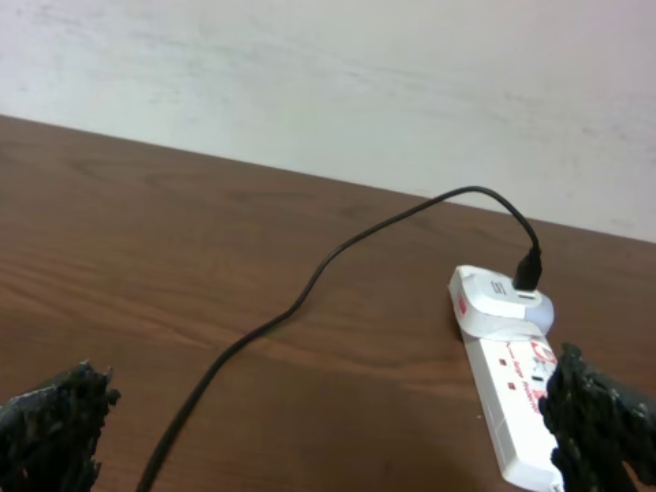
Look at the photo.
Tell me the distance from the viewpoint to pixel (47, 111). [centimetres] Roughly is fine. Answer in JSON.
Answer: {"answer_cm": 59}
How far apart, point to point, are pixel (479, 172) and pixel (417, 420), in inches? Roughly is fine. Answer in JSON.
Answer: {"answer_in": 16}
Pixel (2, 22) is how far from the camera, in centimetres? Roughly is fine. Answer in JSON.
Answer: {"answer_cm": 54}
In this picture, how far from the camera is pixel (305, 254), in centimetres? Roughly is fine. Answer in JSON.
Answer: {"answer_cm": 44}
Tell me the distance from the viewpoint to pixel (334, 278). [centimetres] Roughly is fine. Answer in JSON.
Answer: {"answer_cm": 41}
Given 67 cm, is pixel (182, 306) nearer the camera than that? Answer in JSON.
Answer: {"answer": true}
